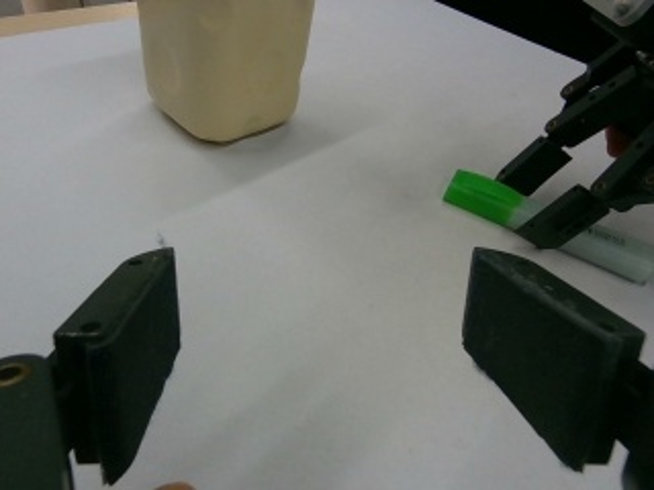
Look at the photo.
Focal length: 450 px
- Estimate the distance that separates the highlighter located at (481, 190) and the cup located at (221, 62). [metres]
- 0.168 metres
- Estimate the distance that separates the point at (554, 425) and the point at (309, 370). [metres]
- 0.114 metres
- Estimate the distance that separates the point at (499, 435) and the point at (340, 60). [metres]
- 0.343 metres
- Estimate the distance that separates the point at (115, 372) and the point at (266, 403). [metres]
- 0.114 metres
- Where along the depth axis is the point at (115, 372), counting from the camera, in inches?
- 2.5 inches
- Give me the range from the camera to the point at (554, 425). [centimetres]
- 8.1 centimetres
